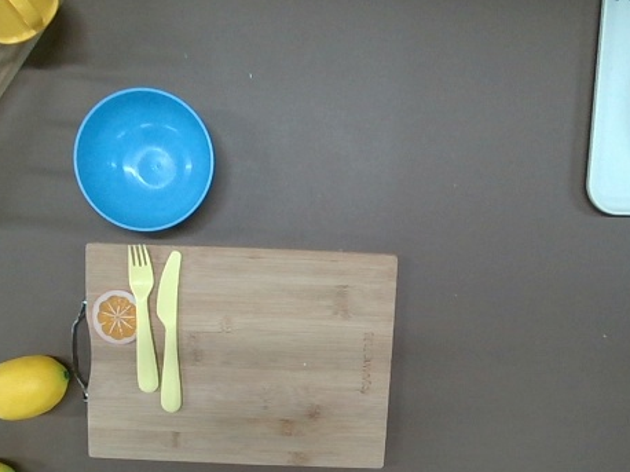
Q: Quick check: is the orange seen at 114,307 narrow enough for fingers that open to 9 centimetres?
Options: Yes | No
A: Yes
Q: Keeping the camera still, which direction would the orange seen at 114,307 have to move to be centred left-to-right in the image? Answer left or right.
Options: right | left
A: right
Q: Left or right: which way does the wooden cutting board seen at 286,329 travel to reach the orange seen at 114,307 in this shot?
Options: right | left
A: left
